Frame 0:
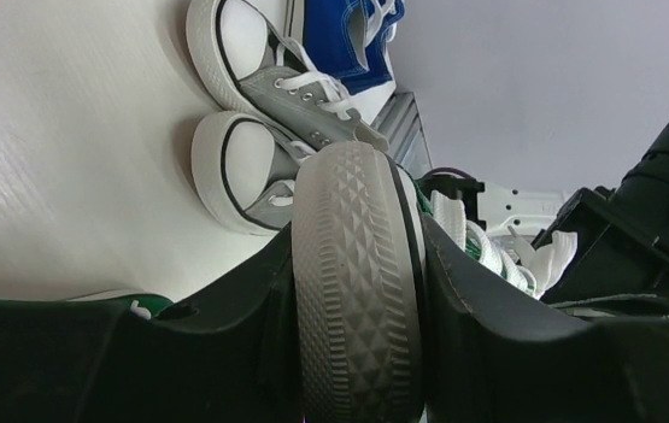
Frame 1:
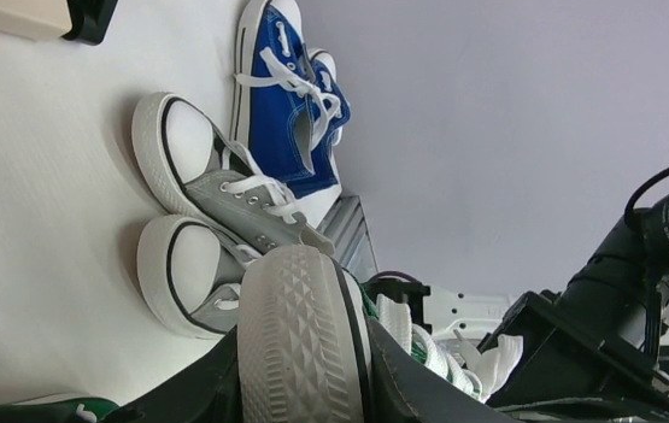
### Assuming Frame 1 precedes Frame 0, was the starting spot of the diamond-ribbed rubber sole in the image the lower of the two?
yes

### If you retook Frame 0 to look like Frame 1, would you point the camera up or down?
up

